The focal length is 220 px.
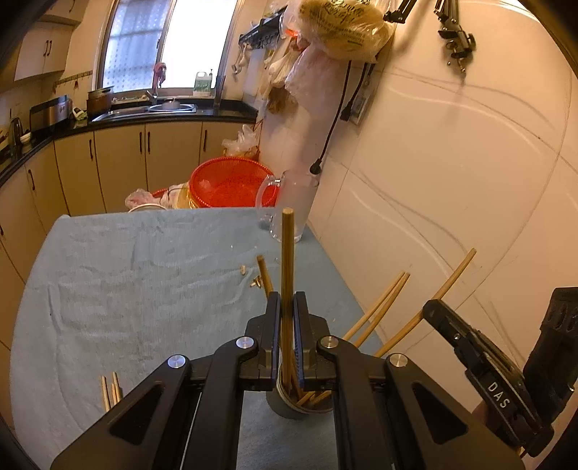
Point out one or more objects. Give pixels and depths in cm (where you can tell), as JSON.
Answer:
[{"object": "clear glass mug", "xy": [290, 203]}, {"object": "blue cloth", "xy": [145, 275], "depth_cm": 34.0}, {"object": "upright chopstick", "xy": [288, 260], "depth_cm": 10.4}]

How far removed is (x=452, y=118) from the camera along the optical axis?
0.924ft

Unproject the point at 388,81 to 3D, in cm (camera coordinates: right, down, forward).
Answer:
(24.7, -38.5, 39.3)

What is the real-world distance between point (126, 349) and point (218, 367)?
0.293 m

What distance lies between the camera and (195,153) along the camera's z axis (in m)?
1.258

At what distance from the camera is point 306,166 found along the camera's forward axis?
782mm

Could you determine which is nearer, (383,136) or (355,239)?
(383,136)

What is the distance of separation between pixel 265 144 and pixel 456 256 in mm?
1081

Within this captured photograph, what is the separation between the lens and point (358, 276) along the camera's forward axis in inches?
22.76

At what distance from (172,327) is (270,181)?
13.22 inches

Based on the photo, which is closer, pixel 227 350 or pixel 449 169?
pixel 227 350

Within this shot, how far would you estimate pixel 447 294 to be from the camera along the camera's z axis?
1.115ft

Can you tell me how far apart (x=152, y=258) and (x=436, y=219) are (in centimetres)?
55.6

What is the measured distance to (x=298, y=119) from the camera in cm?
80.2

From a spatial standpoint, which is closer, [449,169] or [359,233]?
[449,169]

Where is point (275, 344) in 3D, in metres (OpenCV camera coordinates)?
(-0.004, 0.040, 0.079)

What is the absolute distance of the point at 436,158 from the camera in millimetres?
338

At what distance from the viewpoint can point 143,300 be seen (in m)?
0.303
